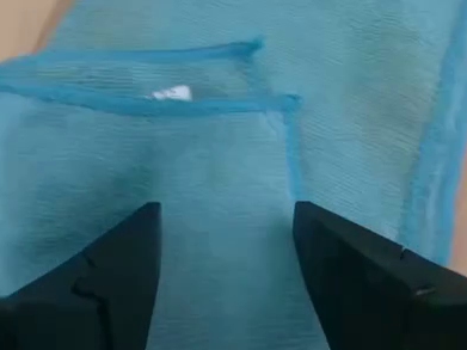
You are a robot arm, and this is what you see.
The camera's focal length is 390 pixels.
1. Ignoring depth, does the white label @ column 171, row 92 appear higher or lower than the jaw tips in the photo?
higher
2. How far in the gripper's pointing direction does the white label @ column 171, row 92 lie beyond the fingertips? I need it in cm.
3.6 centimeters
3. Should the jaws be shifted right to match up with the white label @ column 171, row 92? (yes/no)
no
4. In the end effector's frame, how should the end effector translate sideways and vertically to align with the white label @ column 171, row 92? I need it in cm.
1.7 centimeters to the left; 2.7 centimeters up
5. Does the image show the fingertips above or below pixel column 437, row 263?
above
